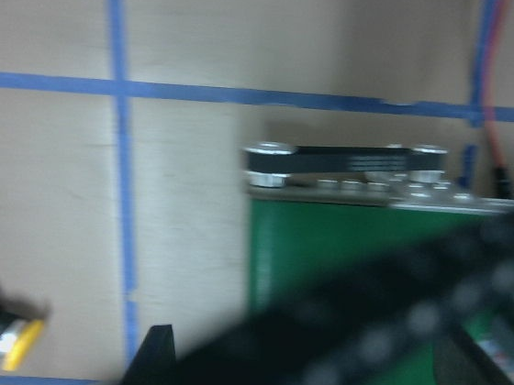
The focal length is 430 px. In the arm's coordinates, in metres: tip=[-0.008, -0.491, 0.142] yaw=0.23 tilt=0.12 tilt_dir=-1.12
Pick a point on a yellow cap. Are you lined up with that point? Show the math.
Yellow cap: at (14, 357)
Spot straight below the gripper: (299, 331)
Offset right in the image ≈ -0.197 m
Offset up in the image ≈ -0.100 m
Image right, in the arm's axes = (cos(yaw), sin(yaw)) = (cos(0.23), sin(0.23)) = (0.974, 0.228)
Image up, in the arm's axes = (-sin(yaw), cos(yaw)) = (-0.228, 0.974)
Move = offset right × image right + offset up × image up = -0.197 × (0.974, 0.228) + (-0.100) × (-0.228, 0.974) = (-0.169, -0.142) m
Goal = tip + move = (-0.008, -0.491) + (-0.169, -0.142) = (-0.177, -0.633) m
Length of the move = √((-0.169)² + (-0.142)²) = 0.221 m
Lined up (within 0.02 m)? 0.221 ≥ 0.02, so no
